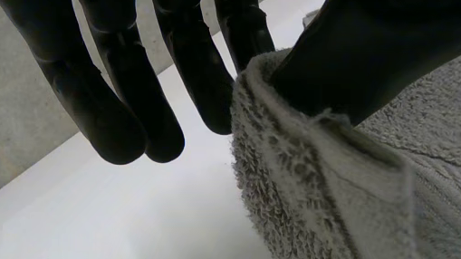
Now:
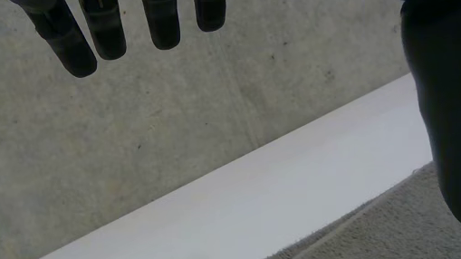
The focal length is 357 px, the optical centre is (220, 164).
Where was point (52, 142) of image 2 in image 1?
[15, 39]
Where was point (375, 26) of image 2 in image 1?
out of view
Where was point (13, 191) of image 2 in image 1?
out of view
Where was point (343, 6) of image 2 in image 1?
out of view
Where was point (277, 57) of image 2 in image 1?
out of view
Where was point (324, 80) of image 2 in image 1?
out of view
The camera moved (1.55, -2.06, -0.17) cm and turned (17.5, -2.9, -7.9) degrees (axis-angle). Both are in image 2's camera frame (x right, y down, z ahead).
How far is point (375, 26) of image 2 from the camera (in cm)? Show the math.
Match in image 1: out of view, so can't triangulate
Depth by eye ~ 77.8 cm
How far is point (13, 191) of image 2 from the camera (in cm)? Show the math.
Match in image 1: out of view, so can't triangulate
Depth by eye ~ 58.0 cm
